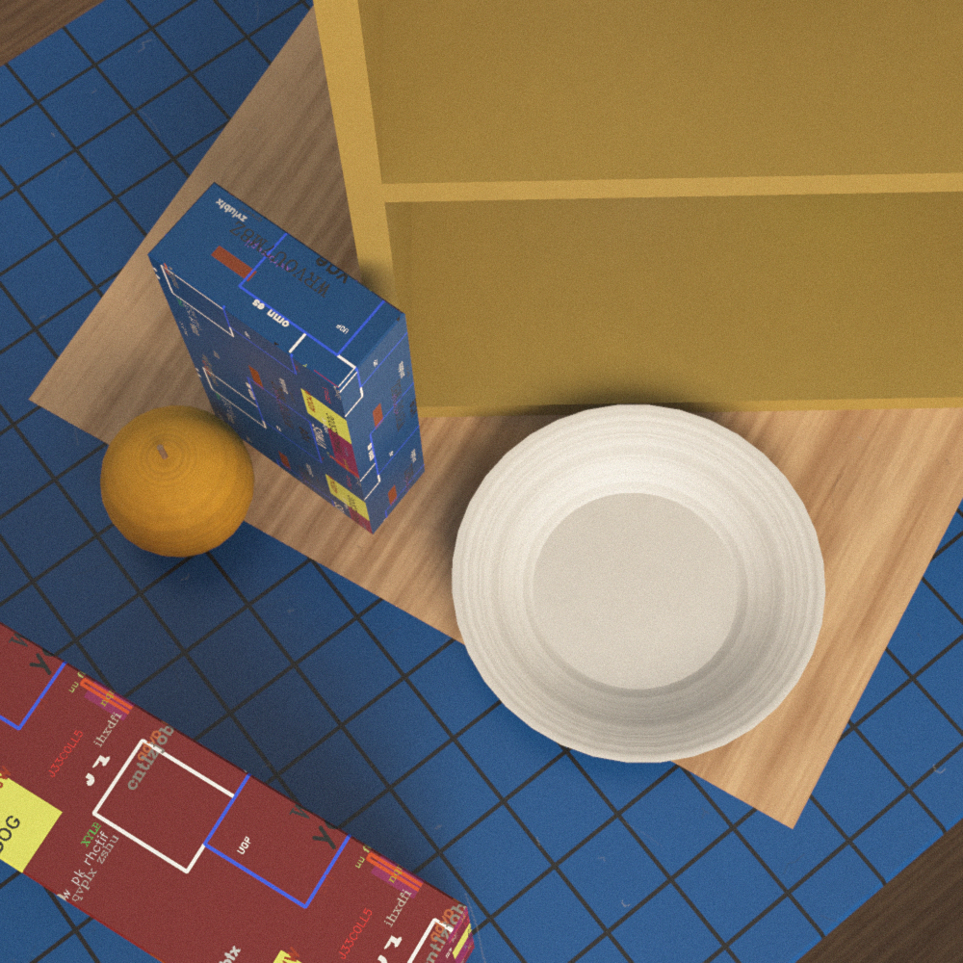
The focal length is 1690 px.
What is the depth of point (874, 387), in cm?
73.6
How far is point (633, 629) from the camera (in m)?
0.71
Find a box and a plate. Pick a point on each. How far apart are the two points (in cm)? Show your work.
Box: pixel (295, 354), depth ≈ 58.3 cm
Plate: pixel (638, 584), depth ≈ 71.5 cm
Difference in the image plane ≈ 15.7 cm
Depth difference = 71.5 − 58.3 = 13.2 cm
Total distance = √(difference in the image plane² + depth difference²) = √(15.7² + 13.2²) = 20.5 cm
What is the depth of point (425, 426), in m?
0.74
